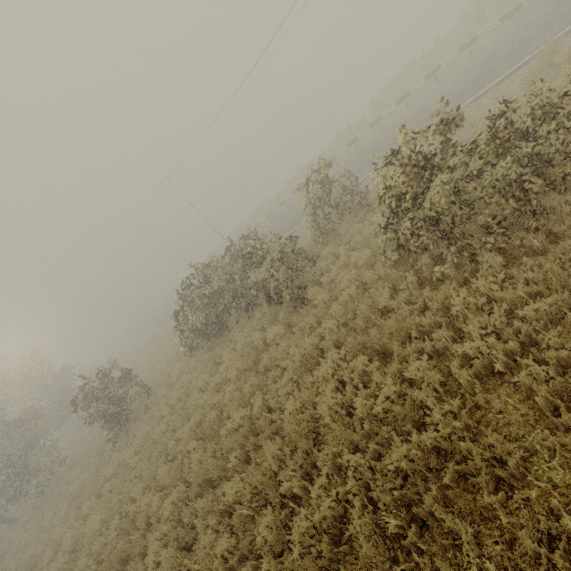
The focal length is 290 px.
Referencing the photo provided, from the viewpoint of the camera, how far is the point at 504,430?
11.4 ft

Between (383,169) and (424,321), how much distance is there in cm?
328

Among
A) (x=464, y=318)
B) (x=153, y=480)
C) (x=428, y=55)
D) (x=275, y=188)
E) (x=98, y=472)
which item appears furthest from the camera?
(x=275, y=188)

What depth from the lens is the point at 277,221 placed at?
25.1 metres

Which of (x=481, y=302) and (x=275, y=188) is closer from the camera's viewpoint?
(x=481, y=302)

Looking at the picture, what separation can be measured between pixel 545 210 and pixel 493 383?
3056mm

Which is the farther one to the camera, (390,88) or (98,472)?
(390,88)

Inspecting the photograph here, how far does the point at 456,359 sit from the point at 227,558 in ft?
18.8

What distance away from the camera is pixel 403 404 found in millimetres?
4789

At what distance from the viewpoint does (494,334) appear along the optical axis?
4.50 meters

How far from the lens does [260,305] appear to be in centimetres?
1337

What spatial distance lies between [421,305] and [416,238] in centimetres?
158

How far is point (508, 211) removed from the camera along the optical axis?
5.09 metres

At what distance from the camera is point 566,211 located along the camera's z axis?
488cm

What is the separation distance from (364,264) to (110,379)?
1492cm

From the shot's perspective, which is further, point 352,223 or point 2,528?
point 2,528

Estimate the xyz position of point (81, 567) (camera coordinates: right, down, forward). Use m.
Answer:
(-5.94, 8.23, 8.32)

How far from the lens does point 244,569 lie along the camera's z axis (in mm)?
4816

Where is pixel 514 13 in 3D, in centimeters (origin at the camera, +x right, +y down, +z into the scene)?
(1204, -1429, 1502)

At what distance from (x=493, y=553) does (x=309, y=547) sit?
250cm

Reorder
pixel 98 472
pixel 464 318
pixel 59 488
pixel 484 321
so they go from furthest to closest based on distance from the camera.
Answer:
pixel 59 488 > pixel 98 472 > pixel 464 318 > pixel 484 321

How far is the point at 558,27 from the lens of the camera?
1032 centimetres
